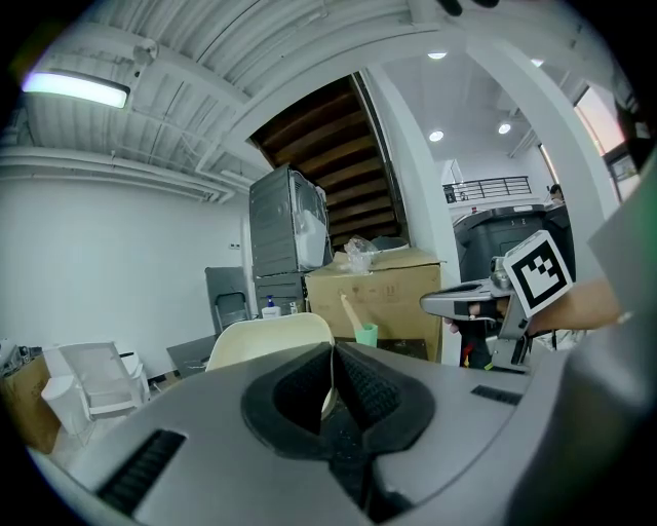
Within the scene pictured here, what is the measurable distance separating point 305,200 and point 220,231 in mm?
1906

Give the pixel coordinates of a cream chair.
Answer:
(270,336)

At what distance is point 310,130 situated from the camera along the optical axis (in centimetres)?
136.1

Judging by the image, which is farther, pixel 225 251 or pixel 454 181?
pixel 454 181

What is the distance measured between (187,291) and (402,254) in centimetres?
252.1

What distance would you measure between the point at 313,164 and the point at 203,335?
106.08 inches

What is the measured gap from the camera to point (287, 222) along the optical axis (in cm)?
103.6

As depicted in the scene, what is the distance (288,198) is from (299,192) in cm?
12.1

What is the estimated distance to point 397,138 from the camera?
852mm

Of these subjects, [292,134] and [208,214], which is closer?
[292,134]

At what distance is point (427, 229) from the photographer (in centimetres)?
74.0

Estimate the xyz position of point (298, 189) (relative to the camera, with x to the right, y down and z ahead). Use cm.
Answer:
(-24.7, -56.6, 109.3)

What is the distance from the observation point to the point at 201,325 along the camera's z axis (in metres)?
1.724

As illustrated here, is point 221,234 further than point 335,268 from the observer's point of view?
Yes

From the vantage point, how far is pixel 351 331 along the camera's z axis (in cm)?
58.8

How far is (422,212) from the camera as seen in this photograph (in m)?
0.778

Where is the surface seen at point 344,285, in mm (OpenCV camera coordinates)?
(50, 78, 568)

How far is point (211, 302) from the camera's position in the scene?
5.923 feet
